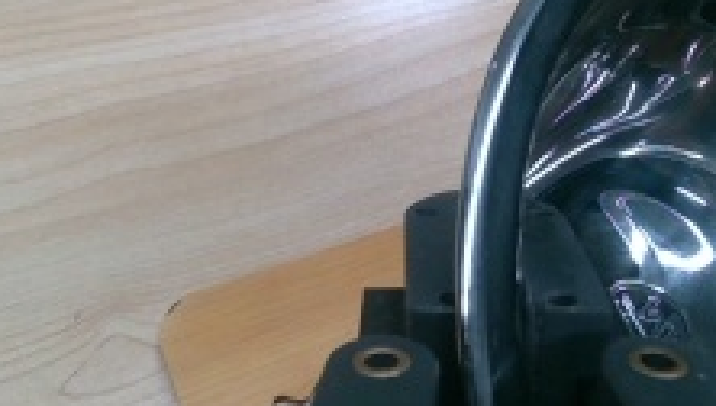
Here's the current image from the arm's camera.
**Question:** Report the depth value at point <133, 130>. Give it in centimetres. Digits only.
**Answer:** 23.6

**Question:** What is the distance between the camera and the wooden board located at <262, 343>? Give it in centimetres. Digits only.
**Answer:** 20.0

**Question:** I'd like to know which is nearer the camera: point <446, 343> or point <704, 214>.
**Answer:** point <446, 343>

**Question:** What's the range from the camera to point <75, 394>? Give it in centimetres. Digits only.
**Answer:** 18.9

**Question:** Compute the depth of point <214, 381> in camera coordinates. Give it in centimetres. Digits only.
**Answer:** 19.2

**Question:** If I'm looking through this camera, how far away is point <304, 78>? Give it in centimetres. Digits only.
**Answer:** 25.8

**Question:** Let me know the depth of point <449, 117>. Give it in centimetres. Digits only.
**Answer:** 25.7

